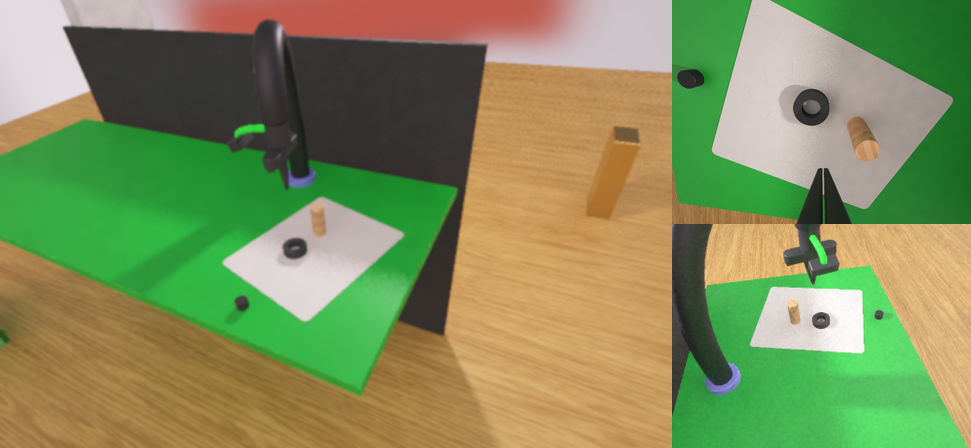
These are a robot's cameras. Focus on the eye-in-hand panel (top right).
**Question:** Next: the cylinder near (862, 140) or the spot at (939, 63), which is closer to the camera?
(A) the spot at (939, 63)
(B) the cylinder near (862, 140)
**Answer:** B

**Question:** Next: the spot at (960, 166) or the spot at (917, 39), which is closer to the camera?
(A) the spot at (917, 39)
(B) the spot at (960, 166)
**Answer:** A

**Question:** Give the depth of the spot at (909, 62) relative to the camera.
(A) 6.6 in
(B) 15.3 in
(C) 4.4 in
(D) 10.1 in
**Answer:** D

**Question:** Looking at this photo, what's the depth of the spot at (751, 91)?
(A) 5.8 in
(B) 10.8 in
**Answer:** B

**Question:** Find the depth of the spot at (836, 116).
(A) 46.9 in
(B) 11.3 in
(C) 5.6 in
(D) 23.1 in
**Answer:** B

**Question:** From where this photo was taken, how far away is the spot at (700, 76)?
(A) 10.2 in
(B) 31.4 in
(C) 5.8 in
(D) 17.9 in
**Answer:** A

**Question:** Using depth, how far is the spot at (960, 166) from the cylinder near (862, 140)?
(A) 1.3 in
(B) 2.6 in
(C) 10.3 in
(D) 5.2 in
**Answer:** C

